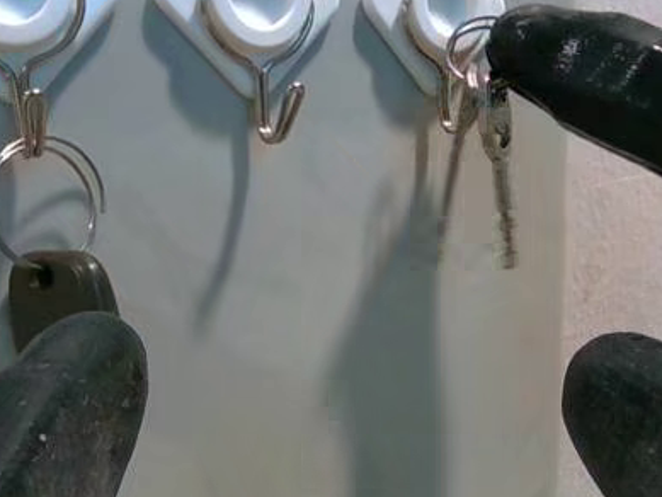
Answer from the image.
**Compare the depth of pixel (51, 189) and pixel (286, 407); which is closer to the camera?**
Pixel (51, 189)

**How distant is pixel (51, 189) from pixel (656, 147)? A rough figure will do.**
145 millimetres

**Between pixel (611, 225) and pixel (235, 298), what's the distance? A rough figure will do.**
162 millimetres

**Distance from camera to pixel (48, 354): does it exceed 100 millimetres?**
No

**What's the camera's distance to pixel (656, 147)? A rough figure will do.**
169 millimetres

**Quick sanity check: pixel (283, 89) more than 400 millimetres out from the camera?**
No

